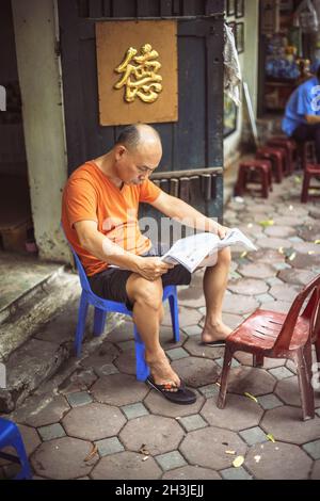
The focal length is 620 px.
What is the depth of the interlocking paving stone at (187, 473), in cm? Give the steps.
Endpoints: (162, 476), (220, 476)
True size ≈ 33.7 cm
Apparent size = 220 - 162 = 58 px
Depth = focal length · true size / apparent size = 620 · 33.7 / 58 = 360.2 cm
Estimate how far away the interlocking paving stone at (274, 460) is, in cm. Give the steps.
Endpoints: (245, 460), (312, 460)
True size ≈ 39.6 cm
Apparent size = 312 - 245 = 67 px
Depth = focal length · true size / apparent size = 620 · 39.6 / 67 = 366.4 cm
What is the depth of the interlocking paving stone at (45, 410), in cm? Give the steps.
Endpoints: (18, 424), (68, 403)
True size ≈ 36.6 cm
Apparent size = √((68 - 18)² + (424 - 403)²) = 54 px
Depth = focal length · true size / apparent size = 620 · 36.6 / 54 = 420.2 cm
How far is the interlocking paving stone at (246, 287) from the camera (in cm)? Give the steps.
Endpoints: (228, 286), (268, 287)
True size ≈ 37.7 cm
Apparent size = √((268 - 228)² + (287 - 286)²) = 40 px
Depth = focal length · true size / apparent size = 620 · 37.7 / 40 = 584.4 cm
